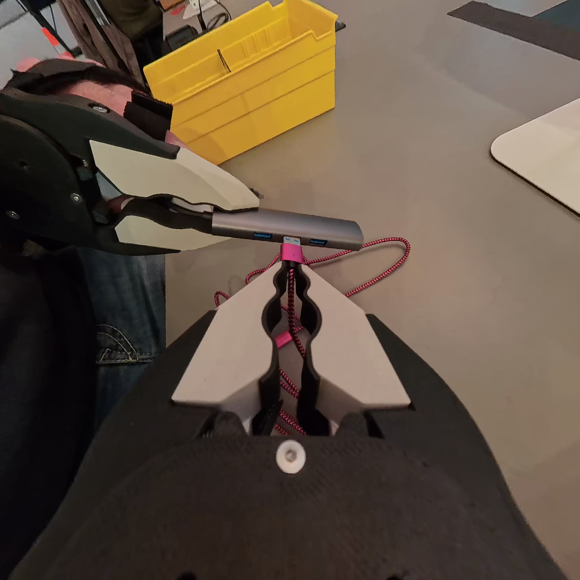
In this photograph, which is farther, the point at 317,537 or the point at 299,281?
the point at 299,281

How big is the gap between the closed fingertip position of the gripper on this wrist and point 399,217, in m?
0.173

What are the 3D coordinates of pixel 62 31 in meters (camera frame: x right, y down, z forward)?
(-2.473, -2.800, 2.640)

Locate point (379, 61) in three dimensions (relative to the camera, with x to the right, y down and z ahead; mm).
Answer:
(156, -396, 422)

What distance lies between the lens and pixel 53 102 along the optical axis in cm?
11.1

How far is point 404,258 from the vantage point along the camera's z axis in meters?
0.231

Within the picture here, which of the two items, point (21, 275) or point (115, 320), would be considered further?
point (115, 320)

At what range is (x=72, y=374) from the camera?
243 mm

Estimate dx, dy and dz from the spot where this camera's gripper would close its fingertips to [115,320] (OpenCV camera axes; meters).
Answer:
(-0.219, 0.053, 0.153)

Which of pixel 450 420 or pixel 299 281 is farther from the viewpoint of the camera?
pixel 299 281

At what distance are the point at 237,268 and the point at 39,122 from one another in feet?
0.631

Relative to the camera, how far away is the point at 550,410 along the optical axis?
0.160m

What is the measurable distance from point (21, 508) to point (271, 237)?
10.93 inches

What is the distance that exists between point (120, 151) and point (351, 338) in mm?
149

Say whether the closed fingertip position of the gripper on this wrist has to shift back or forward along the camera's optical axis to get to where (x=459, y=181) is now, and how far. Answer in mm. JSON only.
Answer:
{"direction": "forward", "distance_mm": 110}

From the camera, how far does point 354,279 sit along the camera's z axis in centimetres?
24.3

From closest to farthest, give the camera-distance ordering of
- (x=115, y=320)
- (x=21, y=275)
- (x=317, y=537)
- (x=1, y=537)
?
(x=317, y=537) → (x=1, y=537) → (x=21, y=275) → (x=115, y=320)

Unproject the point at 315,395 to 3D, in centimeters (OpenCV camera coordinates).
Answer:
(0.8, 3.1, 7.2)

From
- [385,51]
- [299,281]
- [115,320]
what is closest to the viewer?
[299,281]

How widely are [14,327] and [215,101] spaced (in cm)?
34.0

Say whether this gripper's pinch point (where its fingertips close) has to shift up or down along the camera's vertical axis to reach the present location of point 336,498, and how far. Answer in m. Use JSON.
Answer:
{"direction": "down", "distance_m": 0.053}

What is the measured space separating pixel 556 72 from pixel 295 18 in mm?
382

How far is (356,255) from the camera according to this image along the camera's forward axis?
0.255 m

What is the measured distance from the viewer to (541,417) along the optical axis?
0.523 ft

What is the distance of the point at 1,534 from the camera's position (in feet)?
0.569

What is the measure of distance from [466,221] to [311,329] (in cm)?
23.0

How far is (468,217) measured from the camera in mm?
240
